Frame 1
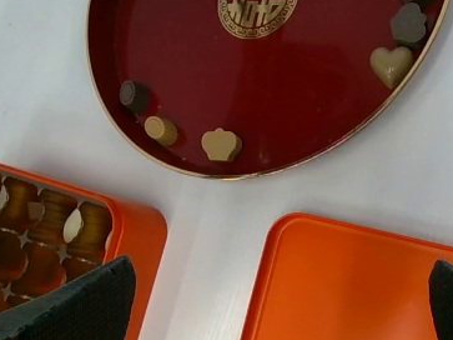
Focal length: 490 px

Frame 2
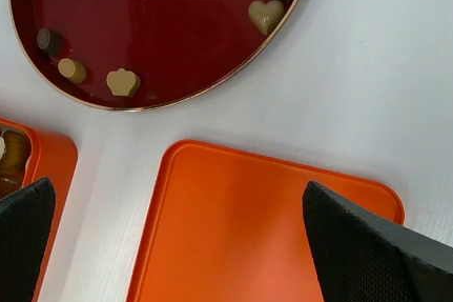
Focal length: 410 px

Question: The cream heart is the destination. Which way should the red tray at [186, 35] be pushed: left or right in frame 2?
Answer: Right.

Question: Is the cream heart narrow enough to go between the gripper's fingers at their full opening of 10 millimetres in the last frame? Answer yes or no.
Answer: No.

